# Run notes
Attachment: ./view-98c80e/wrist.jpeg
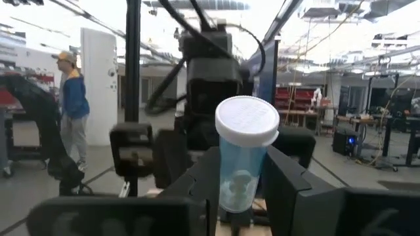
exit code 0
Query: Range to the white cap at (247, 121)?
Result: 0.3 feet.
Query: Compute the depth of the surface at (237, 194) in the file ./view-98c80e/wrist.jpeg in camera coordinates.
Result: 0.4 feet.
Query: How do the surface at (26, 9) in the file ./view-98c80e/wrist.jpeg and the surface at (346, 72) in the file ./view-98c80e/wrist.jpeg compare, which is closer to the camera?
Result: The surface at (26, 9) in the file ./view-98c80e/wrist.jpeg.
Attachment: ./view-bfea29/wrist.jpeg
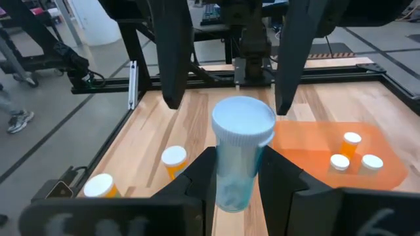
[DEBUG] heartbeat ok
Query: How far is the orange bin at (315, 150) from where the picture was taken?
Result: 1.4 feet.
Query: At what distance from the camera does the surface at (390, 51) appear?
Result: 9.6 feet.
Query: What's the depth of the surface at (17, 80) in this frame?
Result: 10.3 feet.
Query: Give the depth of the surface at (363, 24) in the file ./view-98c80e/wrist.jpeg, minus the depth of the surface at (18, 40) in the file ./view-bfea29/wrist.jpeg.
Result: 2.6 feet.
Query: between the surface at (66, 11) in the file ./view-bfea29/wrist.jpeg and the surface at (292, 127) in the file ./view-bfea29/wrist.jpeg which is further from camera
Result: The surface at (66, 11) in the file ./view-bfea29/wrist.jpeg.
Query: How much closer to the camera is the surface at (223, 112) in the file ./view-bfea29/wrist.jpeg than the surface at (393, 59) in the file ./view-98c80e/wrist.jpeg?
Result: 15.7 feet.
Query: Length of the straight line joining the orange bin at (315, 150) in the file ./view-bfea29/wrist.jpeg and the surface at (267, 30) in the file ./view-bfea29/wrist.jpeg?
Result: 1.1 feet.
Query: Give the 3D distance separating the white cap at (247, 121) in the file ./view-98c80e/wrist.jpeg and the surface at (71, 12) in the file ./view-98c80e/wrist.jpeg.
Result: 15.9 feet.
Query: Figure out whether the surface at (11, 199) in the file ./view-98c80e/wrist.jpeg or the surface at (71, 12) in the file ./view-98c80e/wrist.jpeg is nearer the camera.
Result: The surface at (11, 199) in the file ./view-98c80e/wrist.jpeg.
